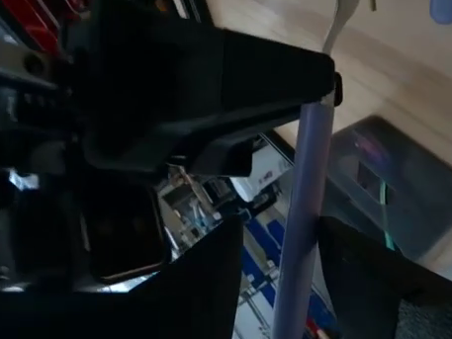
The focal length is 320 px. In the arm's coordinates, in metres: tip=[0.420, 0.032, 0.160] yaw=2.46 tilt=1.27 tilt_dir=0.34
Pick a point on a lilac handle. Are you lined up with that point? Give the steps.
Lilac handle: pixel (304, 193)
Spot straight below the gripper: (289, 230)
Error right in the picture ≈ -0.007 m (measured parallel to the ground, though from here the point appears right of the landing spot)
Error up in the picture ≈ 0.009 m
Picture right, in the arm's axes = (cos(yaw), sin(yaw)) = (cos(2.46), sin(2.46)) = (-0.777, 0.630)
Picture up, in the arm's axes = (-sin(yaw), cos(yaw)) = (-0.630, -0.777)
Move = error right · picture right + error up · picture up = -0.007 · (-0.777, 0.630) + 0.009 · (-0.630, -0.777) = (0.000, -0.011) m
New position = tip + move = (0.420, 0.032) + (0.000, -0.011) = (0.420, 0.021) m
Distance to move = √(0.000² + (-0.011)²) = 0.011 m
Lined up (within 0.02 m)? 0.011 < 0.02, so yes
